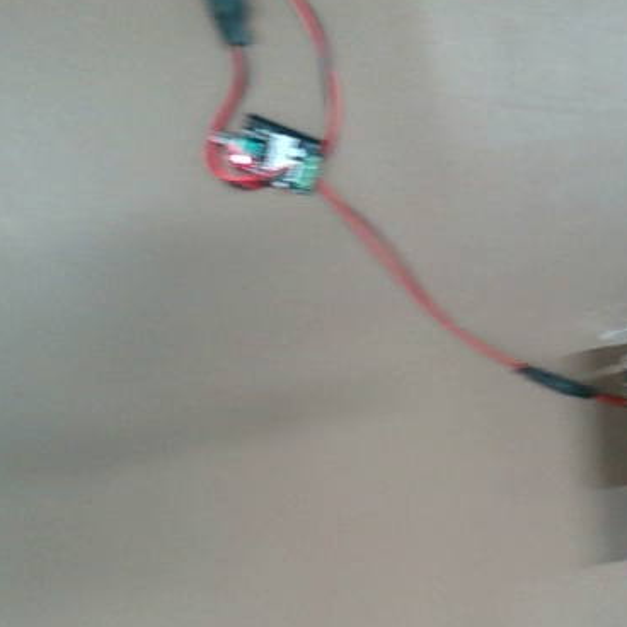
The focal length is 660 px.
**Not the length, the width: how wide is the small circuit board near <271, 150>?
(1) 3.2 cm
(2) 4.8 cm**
1

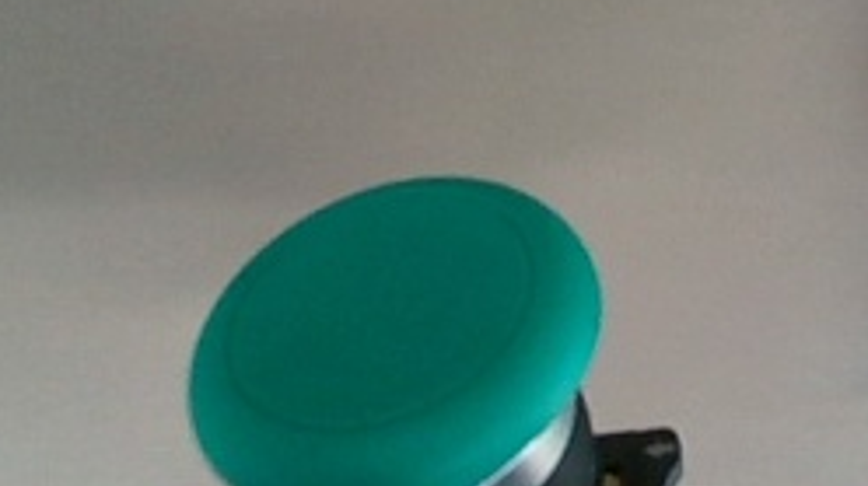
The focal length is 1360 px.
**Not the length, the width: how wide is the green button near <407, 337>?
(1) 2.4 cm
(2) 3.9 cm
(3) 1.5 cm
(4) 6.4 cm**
2

